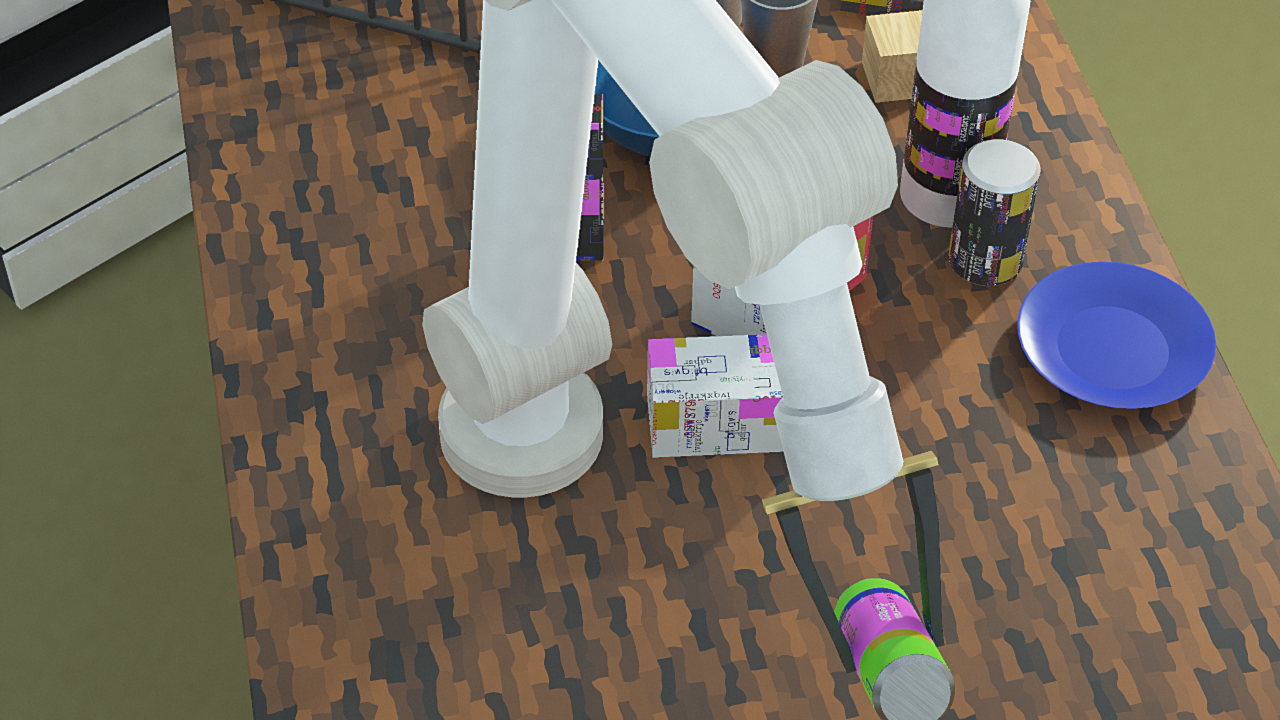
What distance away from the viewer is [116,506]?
9.651ft

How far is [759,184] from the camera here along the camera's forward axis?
4.495 ft

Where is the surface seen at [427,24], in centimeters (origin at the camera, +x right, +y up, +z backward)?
(-20.7, 32.7, -229.2)

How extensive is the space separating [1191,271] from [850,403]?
188.2 centimetres

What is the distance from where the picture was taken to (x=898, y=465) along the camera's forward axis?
58.12 inches

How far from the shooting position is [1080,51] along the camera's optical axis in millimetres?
3522

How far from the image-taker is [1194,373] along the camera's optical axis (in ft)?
6.488

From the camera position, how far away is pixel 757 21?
2.174 metres

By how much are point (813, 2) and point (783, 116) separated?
2.623 feet

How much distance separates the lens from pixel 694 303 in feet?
6.599

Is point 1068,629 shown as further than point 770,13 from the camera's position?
No

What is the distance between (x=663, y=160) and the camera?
4.662 ft

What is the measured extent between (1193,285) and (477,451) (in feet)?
5.225

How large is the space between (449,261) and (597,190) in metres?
0.158

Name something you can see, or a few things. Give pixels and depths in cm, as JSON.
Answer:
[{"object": "plate", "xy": [1116, 335], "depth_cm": 202.4}, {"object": "cube", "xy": [891, 54], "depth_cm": 218.1}]

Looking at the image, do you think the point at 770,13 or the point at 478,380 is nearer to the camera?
the point at 478,380

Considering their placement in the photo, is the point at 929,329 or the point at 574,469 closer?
the point at 574,469

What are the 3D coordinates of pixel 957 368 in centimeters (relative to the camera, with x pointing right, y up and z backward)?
(27.1, -0.7, -200.3)
